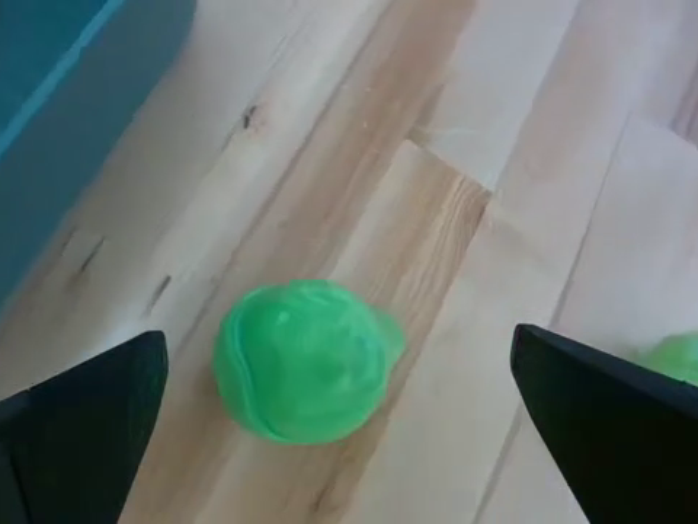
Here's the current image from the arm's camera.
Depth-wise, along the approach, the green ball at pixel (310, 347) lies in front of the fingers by 23 mm.
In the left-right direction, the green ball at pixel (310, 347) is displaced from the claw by 6 mm left.
